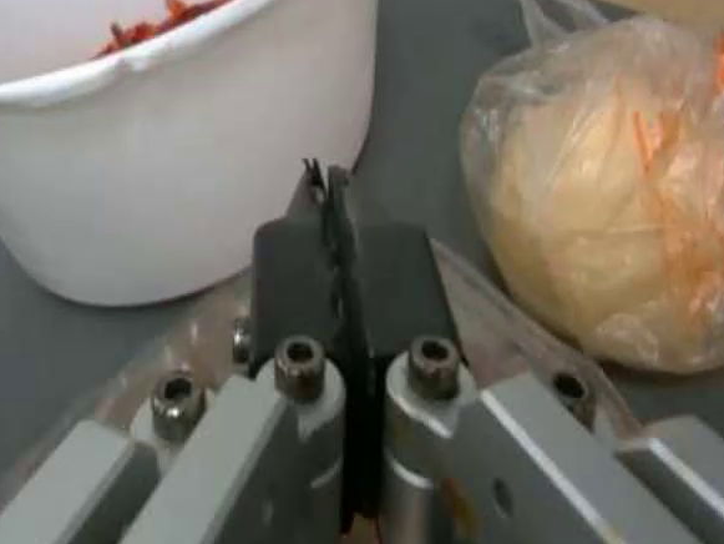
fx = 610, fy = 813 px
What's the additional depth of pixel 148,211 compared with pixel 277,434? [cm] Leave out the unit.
11.9
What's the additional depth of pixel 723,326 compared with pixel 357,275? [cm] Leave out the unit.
7.1
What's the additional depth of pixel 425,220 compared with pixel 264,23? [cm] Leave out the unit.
7.0
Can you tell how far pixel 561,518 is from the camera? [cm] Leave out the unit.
7.5
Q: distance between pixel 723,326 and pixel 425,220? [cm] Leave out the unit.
10.4
